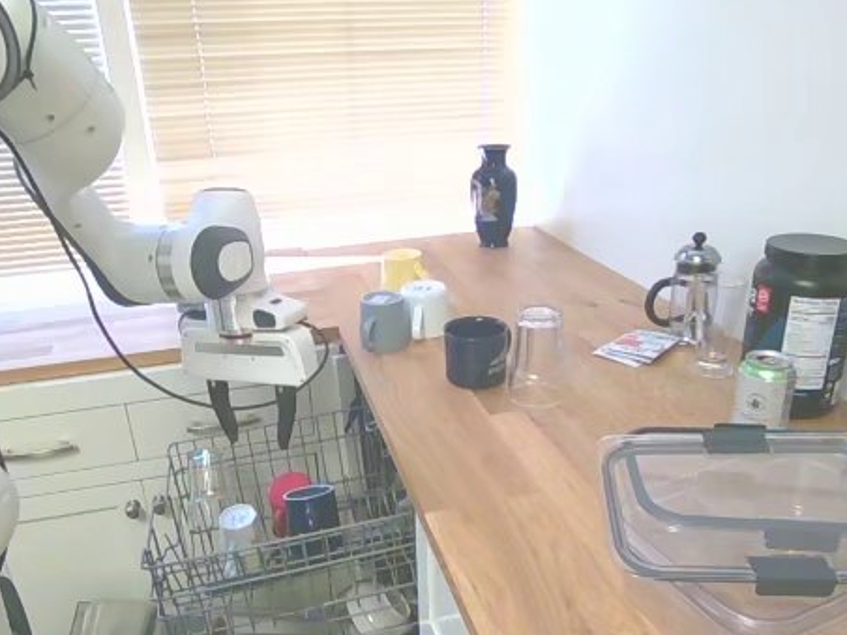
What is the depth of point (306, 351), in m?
0.95
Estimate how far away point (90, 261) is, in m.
0.85
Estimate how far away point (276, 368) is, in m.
0.96
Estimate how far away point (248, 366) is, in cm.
97.9
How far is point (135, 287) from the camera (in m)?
0.86
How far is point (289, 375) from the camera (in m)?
0.95
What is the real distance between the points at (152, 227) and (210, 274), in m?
0.10
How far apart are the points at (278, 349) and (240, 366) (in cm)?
6.6
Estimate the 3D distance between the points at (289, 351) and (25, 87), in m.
0.44
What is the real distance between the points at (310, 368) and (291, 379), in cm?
2.8
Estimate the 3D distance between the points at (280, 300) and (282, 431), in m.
0.18
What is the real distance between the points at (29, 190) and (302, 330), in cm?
35.6
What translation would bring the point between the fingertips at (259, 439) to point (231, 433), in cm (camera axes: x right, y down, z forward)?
-4.1, -0.7, 0.8
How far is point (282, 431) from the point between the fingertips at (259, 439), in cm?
5.3
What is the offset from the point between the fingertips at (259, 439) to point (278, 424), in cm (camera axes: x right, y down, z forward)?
3.2, -2.5, -3.6
